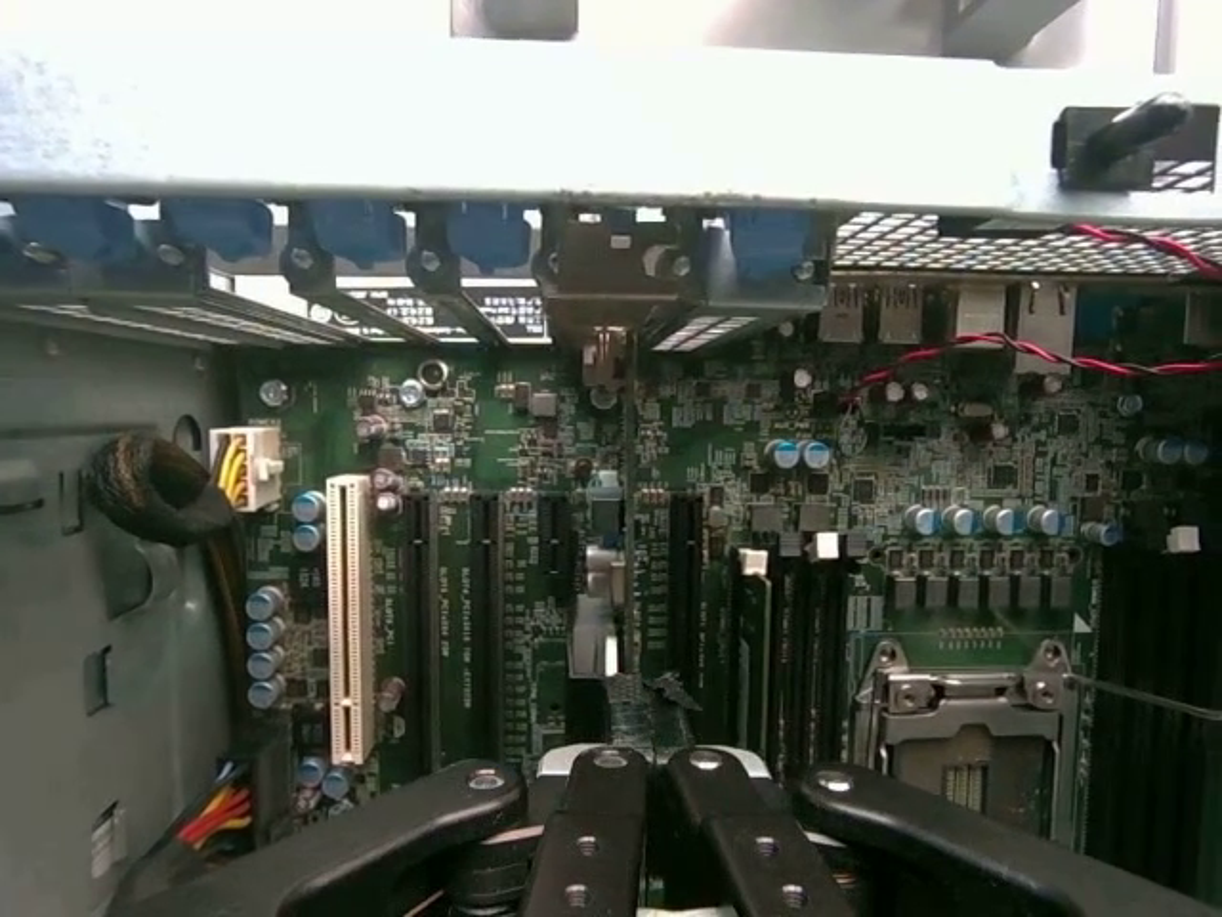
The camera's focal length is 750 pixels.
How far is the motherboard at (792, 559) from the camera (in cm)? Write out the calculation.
True span: about 27.3 cm
Endpoints: (250, 542), (1101, 569)
Span in pixels = sqrt((1101 - 250)^2 + (569 - 542)^2) = 851 px
Distance from the camera = focal length * true span / span in pixels = 750 * 27.3 / 851 = 24.1 cm
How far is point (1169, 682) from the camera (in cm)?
24.8
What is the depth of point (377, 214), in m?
0.108
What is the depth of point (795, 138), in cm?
8.2
